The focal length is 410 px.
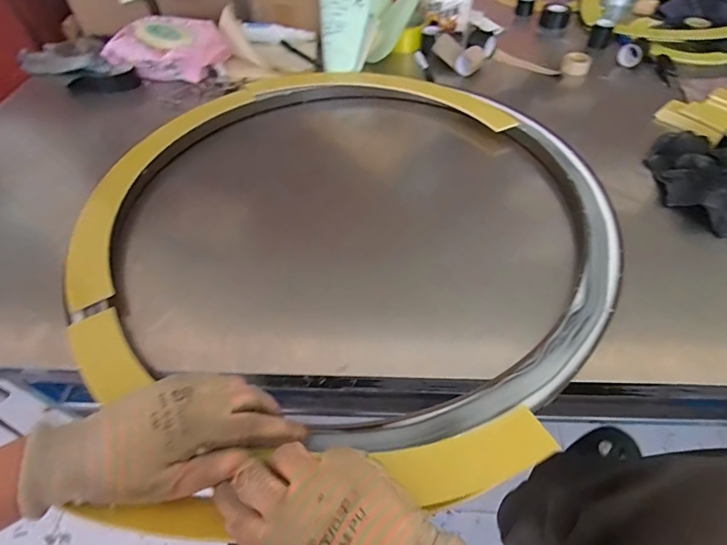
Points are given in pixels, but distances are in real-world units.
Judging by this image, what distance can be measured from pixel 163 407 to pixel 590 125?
1.37 meters

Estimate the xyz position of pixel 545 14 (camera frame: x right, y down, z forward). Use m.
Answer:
(0.393, -0.554, 0.873)

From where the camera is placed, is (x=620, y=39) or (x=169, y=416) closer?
(x=169, y=416)

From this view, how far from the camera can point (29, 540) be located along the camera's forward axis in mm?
947

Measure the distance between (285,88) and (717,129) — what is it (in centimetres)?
66.5

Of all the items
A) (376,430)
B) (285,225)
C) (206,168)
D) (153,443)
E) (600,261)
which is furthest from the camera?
(285,225)

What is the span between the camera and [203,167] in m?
0.65

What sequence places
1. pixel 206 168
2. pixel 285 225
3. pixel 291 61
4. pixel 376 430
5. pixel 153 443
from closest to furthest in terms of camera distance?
pixel 153 443, pixel 376 430, pixel 206 168, pixel 285 225, pixel 291 61

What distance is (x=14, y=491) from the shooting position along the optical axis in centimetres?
26.7

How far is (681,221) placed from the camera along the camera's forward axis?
1.648 feet

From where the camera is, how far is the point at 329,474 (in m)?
0.26

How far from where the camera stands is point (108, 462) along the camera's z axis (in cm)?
28.6

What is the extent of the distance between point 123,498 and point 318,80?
2.166 feet

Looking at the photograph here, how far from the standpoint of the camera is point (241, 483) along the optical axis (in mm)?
262

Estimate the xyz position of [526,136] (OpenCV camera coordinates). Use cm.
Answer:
(24.2, -20.1, 60.1)

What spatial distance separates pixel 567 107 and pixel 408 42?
0.70 m

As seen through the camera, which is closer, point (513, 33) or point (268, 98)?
point (268, 98)

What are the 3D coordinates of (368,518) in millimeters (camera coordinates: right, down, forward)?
(3, 147, 246)

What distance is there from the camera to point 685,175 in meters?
0.50

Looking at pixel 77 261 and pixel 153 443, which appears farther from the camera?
pixel 77 261

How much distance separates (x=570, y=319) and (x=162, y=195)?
1.838 feet

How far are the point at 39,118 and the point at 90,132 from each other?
0.08 metres

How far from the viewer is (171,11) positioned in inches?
32.98
